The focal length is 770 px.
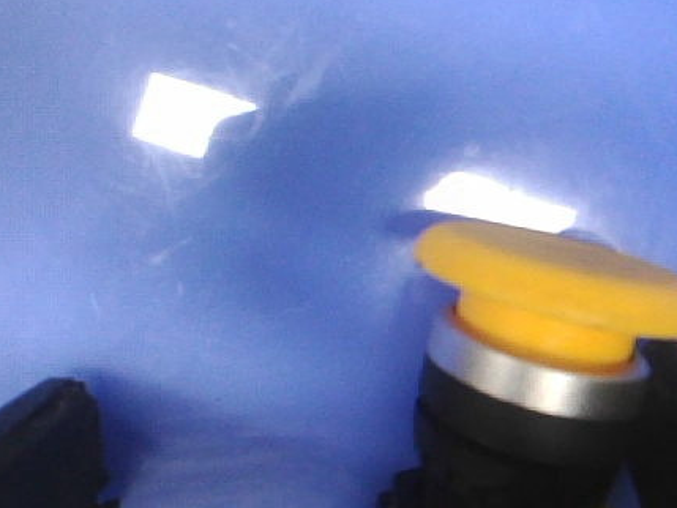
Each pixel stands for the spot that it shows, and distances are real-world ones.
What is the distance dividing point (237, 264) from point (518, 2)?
0.201 ft

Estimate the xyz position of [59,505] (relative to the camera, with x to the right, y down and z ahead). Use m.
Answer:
(-0.037, 0.034, 0.106)

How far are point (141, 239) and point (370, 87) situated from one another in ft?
0.145

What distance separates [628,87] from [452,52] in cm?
2.9

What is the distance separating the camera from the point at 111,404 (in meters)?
0.129

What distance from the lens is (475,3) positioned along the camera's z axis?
121mm

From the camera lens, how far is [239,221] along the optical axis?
0.126 meters

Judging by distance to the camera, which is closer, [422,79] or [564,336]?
[564,336]

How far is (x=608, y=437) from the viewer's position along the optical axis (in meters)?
0.096

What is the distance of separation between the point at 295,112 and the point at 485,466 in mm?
61

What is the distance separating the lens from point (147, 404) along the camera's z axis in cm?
12.9

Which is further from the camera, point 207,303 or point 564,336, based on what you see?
point 207,303

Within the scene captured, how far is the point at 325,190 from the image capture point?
0.125 metres

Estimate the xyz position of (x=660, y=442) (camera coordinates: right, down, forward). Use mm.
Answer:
(46, 27, 109)

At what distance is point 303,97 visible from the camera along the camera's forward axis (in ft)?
0.405

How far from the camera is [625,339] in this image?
0.098 m

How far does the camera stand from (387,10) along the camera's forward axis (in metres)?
0.122

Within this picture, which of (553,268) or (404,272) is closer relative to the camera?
(553,268)

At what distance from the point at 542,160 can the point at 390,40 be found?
3.1cm

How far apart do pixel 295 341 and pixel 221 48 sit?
0.049 meters

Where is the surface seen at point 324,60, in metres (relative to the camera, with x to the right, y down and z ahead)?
(-0.002, -0.031, 0.123)
